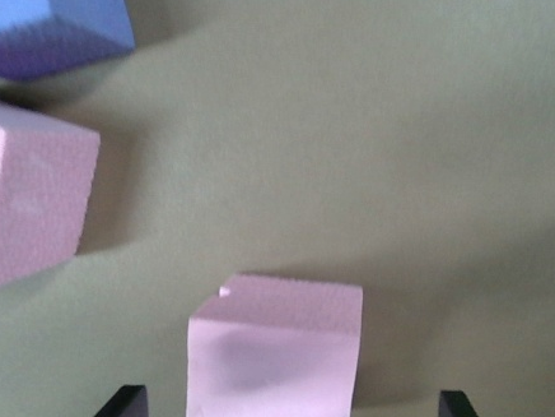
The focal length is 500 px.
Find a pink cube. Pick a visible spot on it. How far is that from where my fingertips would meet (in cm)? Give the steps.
Where the fingertips would meet: pixel (293, 415), depth ≈ 16.4 cm
Pink cube: pixel (274, 383), depth ≈ 16.8 cm
Forward = object depth - fingertip depth = 16.8 - 16.4 = 0.4 cm
Right of the fingertips ≈ -0.7 cm
Down from the fingertips ≈ -1.0 cm
Distance = √(forward² + right² + down²) = √(0.4² + (-0.7)² + (-1.0)²) = 1.3 cm
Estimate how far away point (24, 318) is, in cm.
24.1
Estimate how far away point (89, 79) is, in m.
0.22
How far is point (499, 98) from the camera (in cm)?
20.4
